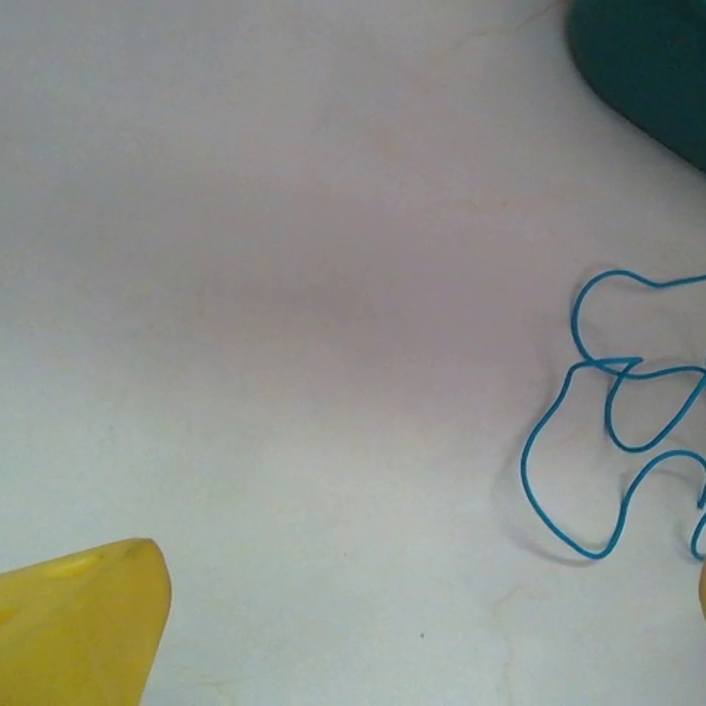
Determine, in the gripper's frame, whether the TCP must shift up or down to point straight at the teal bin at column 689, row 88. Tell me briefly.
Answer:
Move up.
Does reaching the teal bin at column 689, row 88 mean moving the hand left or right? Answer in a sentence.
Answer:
With respect to the fingers, the teal bin at column 689, row 88 is located on the right.
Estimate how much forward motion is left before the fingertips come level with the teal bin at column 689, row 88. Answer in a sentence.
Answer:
The fingertips would draw level with the teal bin at column 689, row 88 after a forward move of 16.1 cm.
